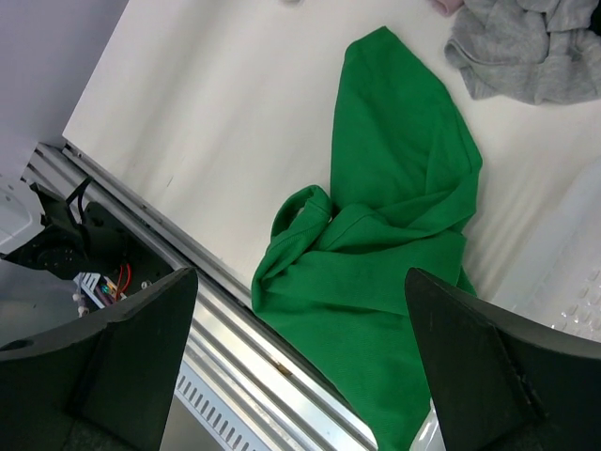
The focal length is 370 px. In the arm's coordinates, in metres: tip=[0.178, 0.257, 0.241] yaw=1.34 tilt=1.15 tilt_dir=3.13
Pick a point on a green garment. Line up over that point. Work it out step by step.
Green garment: at (329, 282)
Going straight down, the gripper lands at: (392, 295)
Gap right in the image ~ -0.052 m
Gap up in the image ~ 0.012 m
Image right, in the arm's axes = (cos(yaw), sin(yaw)) = (cos(1.34), sin(1.34)) = (0.229, 0.973)
Image up, in the arm's axes = (-sin(yaw), cos(yaw)) = (-0.973, 0.229)
Move = gap right * image right + gap up * image up = -0.052 * (0.229, 0.973) + 0.012 * (-0.973, 0.229) = (-0.024, -0.048) m
Target = tip + move = (0.178, 0.257) + (-0.024, -0.048) = (0.154, 0.209) m
Distance to move = sqrt((-0.024)**2 + (-0.048)**2) = 0.054 m
Lined up to begin with (within 0.02 m)? 0.054 >= 0.02, so no
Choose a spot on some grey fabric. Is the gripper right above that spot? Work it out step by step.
Grey fabric: at (529, 51)
Going straight down, the gripper lands at: (392, 295)
Gap right in the image ~ 0.124 m
Gap up in the image ~ 0.205 m
Image right, in the arm's axes = (cos(yaw), sin(yaw)) = (cos(1.34), sin(1.34)) = (0.229, 0.973)
Image up, in the arm's axes = (-sin(yaw), cos(yaw)) = (-0.973, 0.229)
Move = gap right * image right + gap up * image up = 0.124 * (0.229, 0.973) + 0.205 * (-0.973, 0.229) = (-0.171, 0.168) m
Target = tip + move = (0.178, 0.257) + (-0.171, 0.168) = (0.007, 0.425) m
Distance to move = sqrt((-0.171)**2 + 0.168**2) = 0.240 m
Lined up (within 0.02 m)? 0.240 >= 0.02, so no
